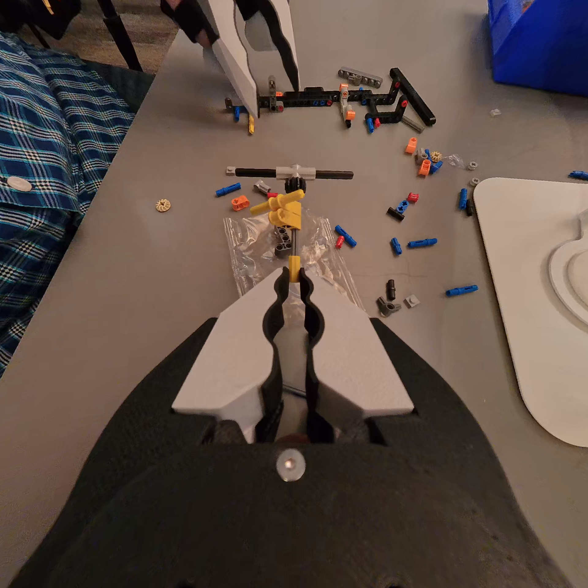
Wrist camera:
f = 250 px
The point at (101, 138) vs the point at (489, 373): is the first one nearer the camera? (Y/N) N
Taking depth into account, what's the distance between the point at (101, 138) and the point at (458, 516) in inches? 14.8
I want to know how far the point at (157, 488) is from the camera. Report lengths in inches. 1.8
